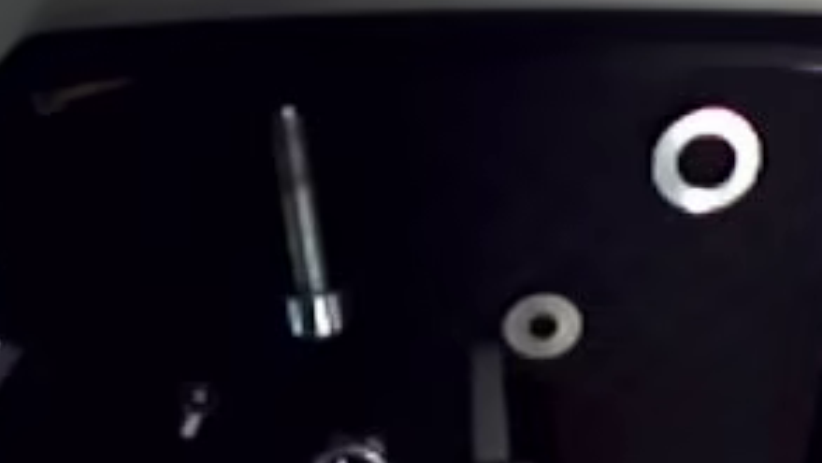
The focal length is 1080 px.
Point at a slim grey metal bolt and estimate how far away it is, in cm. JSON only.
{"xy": [312, 307], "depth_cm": 22.8}
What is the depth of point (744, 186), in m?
0.225
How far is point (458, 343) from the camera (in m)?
0.247
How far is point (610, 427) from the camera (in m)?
0.261
